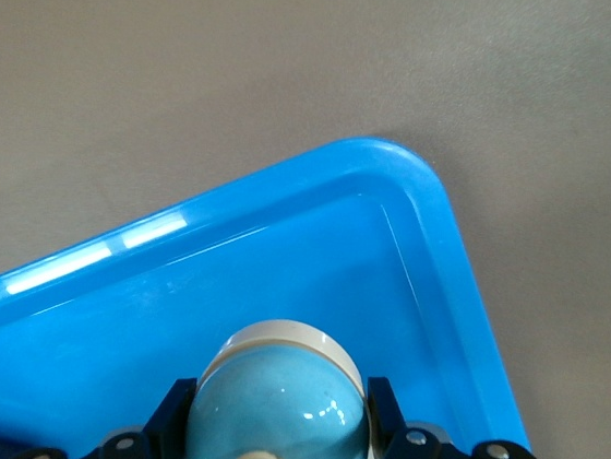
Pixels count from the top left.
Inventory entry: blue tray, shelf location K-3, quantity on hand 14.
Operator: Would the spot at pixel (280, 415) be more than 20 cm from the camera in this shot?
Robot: Nope
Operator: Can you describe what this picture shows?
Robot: A glossy, rounded light-blue object with a cream rim sits between black gripper parts, above a bright blue tray on a plain greyish-brown surface.
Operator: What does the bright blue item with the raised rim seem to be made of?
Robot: Shiny plastic
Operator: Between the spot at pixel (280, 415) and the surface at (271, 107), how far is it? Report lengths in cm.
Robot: Around 13.8 cm
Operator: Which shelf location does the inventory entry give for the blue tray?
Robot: The entry gives shelf location K-3.
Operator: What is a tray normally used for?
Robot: Holding or carrying things
